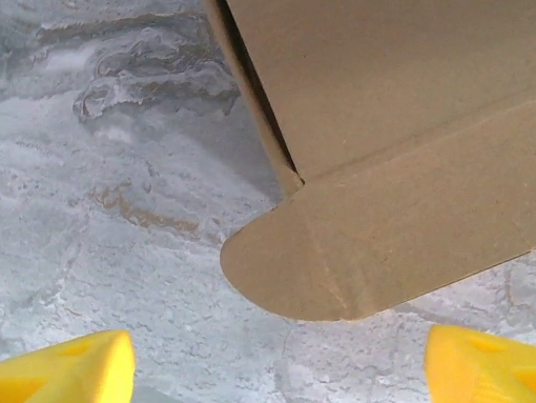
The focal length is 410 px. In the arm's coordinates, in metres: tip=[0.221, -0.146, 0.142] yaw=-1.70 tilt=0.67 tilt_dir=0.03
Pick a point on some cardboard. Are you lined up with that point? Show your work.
Cardboard: pixel (418, 78)
Spot straight below the gripper: (294, 328)
Offset right in the image ≈ 0.048 m
Offset up in the image ≈ 0.090 m
Image right, in the arm's axes = (cos(yaw), sin(yaw)) = (cos(-1.70), sin(-1.70)) = (-0.129, -0.992)
Image up, in the arm's axes = (-sin(yaw), cos(yaw)) = (0.992, -0.129)
Move = offset right * image right + offset up * image up = 0.048 * (-0.129, -0.992) + 0.090 * (0.992, -0.129) = (0.083, -0.059) m
Goal = tip + move = (0.221, -0.146) + (0.083, -0.059) = (0.304, -0.205) m
Length of the move = sqrt(0.083^2 + (-0.059)^2) = 0.102 m
Lined up (within 0.02 m)? 0.102 >= 0.02, so no
